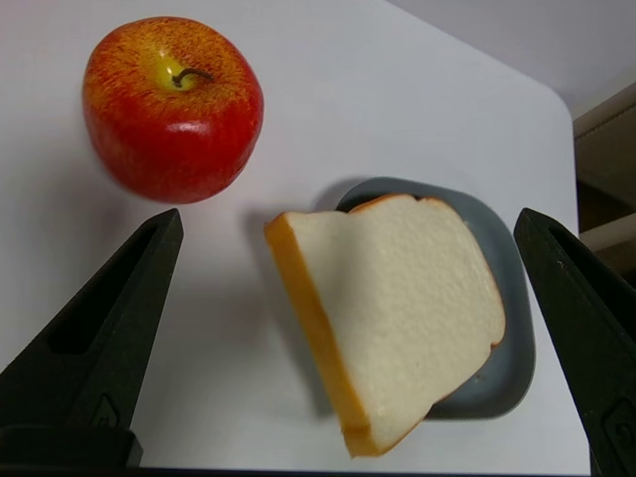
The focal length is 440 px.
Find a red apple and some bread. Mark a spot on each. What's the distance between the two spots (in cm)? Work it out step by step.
Red apple: at (173, 100), depth ≈ 17.6 cm
Bread: at (390, 286), depth ≈ 21.2 cm
Offset in the image plane ≈ 12.3 cm
Depth offset = 21.2 − 17.6 = 3.6 cm
Distance = √(offset in the image plane² + depth offset²) = √(12.3² + 3.6²) = 12.8 cm
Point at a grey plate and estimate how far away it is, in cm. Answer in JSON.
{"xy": [489, 394], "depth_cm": 24.0}
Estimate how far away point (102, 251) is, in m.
0.213
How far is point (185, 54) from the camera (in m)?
0.188
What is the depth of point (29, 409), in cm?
6.2
